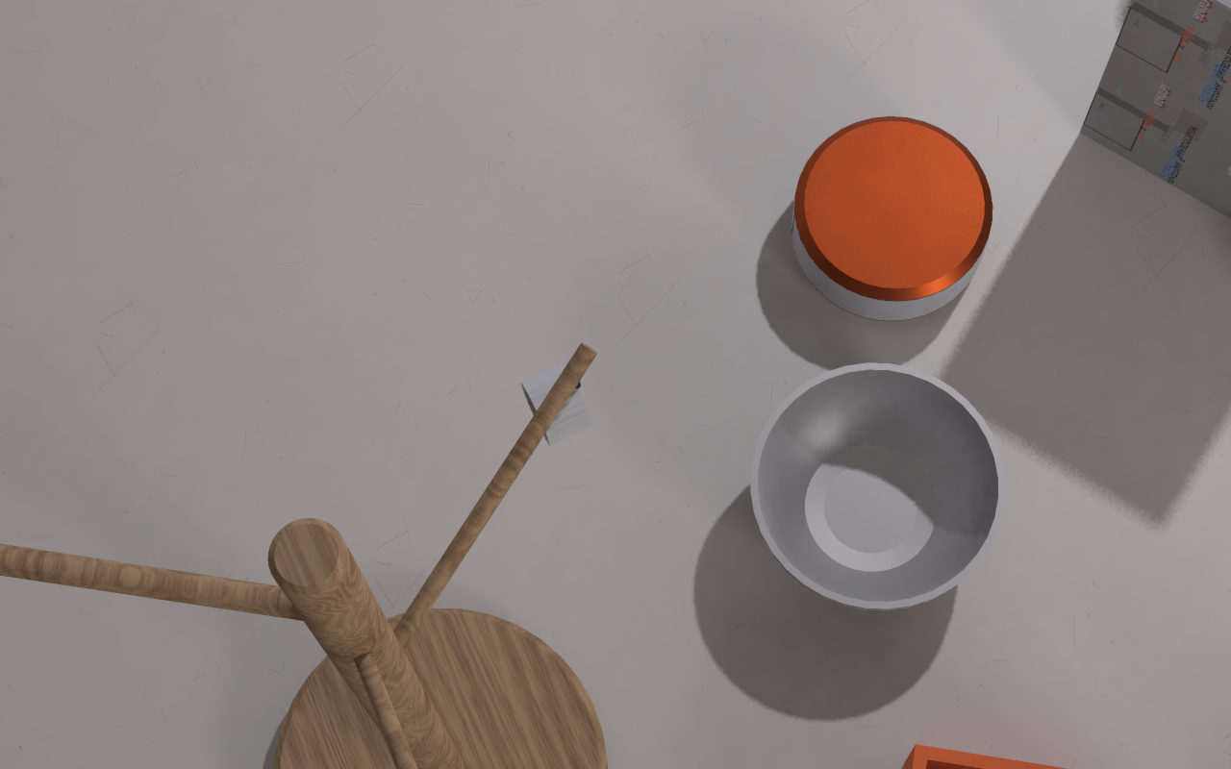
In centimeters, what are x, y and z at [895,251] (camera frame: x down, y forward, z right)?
(-5.7, 103.4, 11.9)

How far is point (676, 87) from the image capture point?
1097 millimetres

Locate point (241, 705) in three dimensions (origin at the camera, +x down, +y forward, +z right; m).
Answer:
(0.134, 1.017, -0.156)

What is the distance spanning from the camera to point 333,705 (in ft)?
3.287

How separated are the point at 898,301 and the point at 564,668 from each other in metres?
0.210

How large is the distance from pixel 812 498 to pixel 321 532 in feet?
1.416

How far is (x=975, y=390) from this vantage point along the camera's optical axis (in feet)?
3.448

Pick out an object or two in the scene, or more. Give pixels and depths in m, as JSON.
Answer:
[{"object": "bowl", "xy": [877, 486], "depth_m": 1.035}]

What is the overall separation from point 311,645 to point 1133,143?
417 millimetres

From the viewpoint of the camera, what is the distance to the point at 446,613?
3.322 feet

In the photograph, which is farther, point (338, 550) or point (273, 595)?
point (273, 595)

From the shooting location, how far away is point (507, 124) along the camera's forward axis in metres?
1.093

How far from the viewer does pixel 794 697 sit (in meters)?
1.013

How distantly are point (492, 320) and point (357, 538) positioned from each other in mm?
113

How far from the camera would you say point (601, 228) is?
1.077 meters

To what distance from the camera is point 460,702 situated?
3.284ft

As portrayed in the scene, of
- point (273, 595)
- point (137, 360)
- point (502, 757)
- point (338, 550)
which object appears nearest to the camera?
point (338, 550)

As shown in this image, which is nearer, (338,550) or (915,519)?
(338,550)
